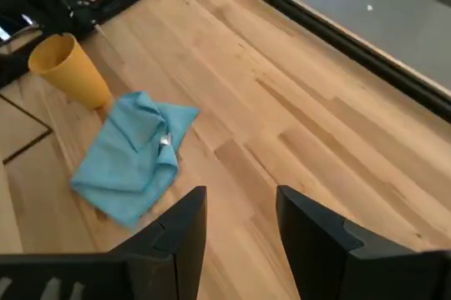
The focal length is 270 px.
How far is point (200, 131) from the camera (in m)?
0.453
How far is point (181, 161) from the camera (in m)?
0.435
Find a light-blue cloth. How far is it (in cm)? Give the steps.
Position in the image: (124, 177)
Endpoints: (104, 211), (165, 103)
Size in the image = √((165 - 104)² + (211 - 103)²) = 124 px
Real size ≈ 20.5 cm
Depth = focal length × real size / size in the image = 270 × 20.5 / 124 = 44.6 cm
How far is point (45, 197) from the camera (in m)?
0.463
